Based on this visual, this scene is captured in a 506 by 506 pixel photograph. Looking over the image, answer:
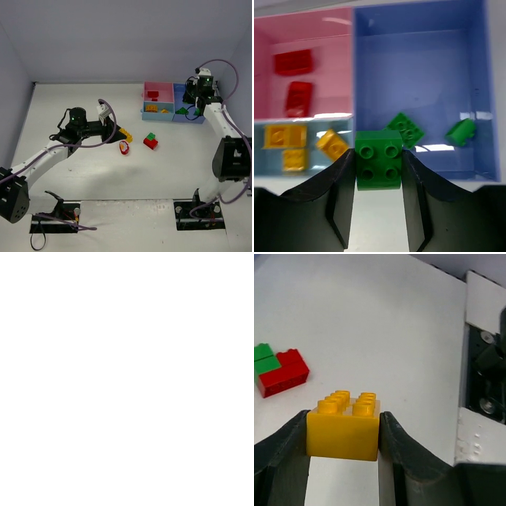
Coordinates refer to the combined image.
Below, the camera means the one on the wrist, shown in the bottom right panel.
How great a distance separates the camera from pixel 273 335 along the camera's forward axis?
0.41m

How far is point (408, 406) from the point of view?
438 mm

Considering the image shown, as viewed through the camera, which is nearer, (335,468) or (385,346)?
(335,468)

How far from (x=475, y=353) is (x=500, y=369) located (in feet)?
0.22

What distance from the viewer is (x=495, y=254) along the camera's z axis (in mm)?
674

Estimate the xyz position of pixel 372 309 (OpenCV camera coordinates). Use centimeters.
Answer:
(-1.5, -12.5, 51.3)

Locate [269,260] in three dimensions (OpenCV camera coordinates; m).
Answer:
(-0.190, -0.207, 0.477)

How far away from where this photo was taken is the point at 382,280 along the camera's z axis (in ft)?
1.86

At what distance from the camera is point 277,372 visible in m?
0.35

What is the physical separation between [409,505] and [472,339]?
545 mm

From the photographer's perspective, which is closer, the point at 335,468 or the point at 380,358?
the point at 335,468

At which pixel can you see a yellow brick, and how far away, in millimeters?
[342, 431], 118 millimeters

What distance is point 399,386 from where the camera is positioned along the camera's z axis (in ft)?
1.48

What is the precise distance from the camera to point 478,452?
446 mm

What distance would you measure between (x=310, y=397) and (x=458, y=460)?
231 millimetres

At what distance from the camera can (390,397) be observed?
433 millimetres

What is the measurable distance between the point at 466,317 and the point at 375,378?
28.0 centimetres

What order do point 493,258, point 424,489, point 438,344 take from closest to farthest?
point 424,489, point 438,344, point 493,258
